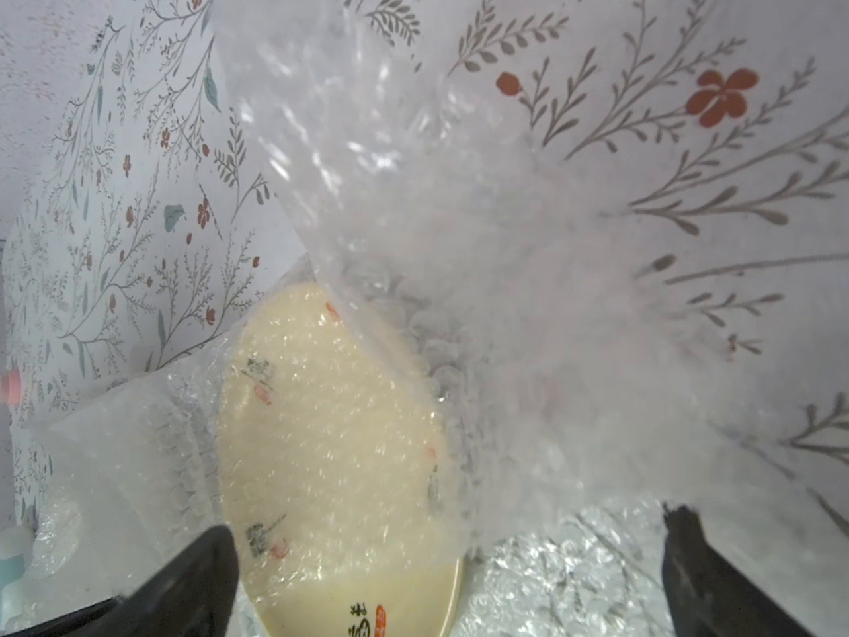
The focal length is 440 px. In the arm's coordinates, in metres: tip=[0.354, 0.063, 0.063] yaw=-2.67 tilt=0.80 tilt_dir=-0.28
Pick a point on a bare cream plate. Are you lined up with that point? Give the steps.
Bare cream plate: pixel (335, 464)
Spot straight below the gripper: (557, 487)
Gap right in the image ≈ -0.102 m
Gap up in the image ≈ -0.011 m (measured parallel to the ground, though from here the point appears above the landing spot)
Image right, in the arm's axes = (cos(yaw), sin(yaw)) = (cos(-2.67), sin(-2.67)) = (-0.891, -0.454)
Image up, in the arm's axes = (-sin(yaw), cos(yaw)) = (0.454, -0.891)
Move = gap right * image right + gap up * image up = -0.102 * (-0.891, -0.454) + (-0.011) * (0.454, -0.891) = (0.086, 0.056) m
Goal = tip + move = (0.354, 0.063) + (0.086, 0.056) = (0.440, 0.119) m
Length of the move = sqrt(0.086^2 + 0.056^2) = 0.103 m
Lined up (within 0.02 m)? 0.103 >= 0.02, so no
